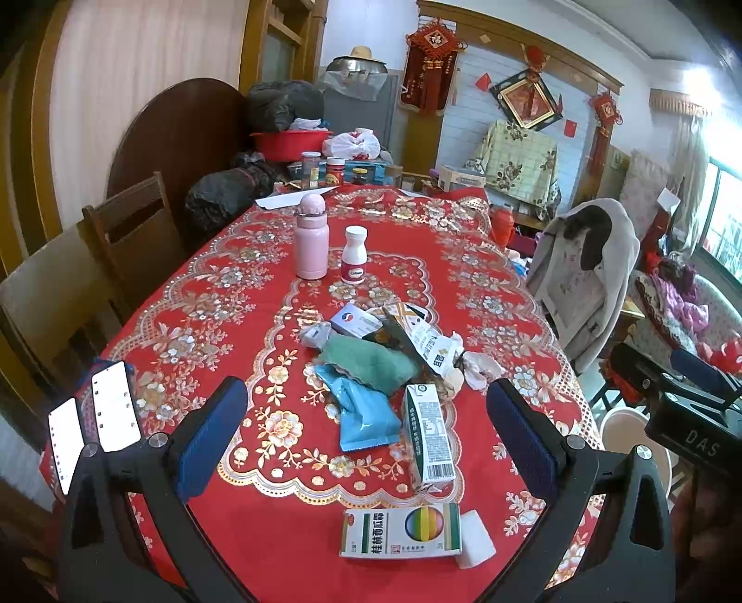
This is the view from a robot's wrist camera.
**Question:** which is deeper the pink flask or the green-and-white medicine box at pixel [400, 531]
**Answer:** The pink flask

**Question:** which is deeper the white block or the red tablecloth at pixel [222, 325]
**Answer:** The red tablecloth

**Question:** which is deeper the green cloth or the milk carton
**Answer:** The green cloth

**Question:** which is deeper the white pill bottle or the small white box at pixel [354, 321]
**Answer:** The white pill bottle

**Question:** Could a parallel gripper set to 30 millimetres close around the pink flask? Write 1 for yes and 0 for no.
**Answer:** 0

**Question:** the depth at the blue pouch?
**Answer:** 303 millimetres

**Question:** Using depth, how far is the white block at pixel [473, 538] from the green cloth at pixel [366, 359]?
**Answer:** 240 millimetres

